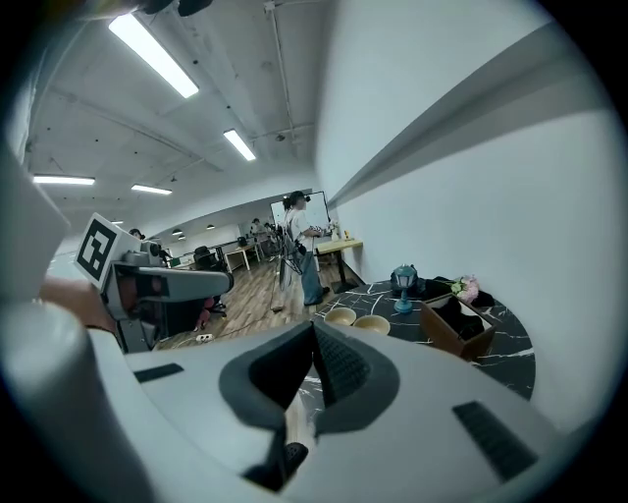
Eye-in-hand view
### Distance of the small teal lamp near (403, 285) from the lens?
Estimated at 48.0 centimetres.

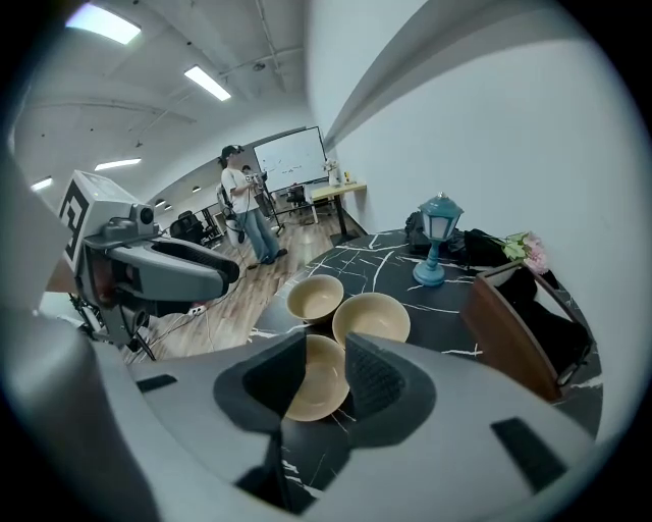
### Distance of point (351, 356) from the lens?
Estimated at 9.3 centimetres.

